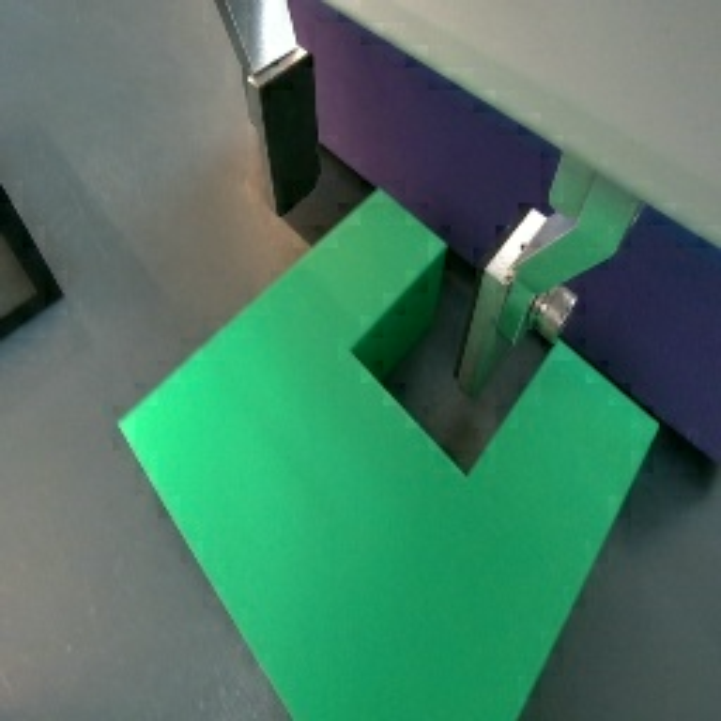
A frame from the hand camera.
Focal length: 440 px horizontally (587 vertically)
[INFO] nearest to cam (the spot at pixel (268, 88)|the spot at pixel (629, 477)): the spot at pixel (629, 477)
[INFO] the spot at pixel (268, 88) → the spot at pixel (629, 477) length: 5.4in
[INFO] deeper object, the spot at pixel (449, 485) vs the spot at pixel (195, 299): the spot at pixel (195, 299)
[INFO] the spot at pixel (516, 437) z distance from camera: 4.4in
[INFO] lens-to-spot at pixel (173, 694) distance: 4.4in
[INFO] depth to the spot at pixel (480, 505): 4.1in
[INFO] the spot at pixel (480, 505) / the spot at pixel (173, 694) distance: 3.4in
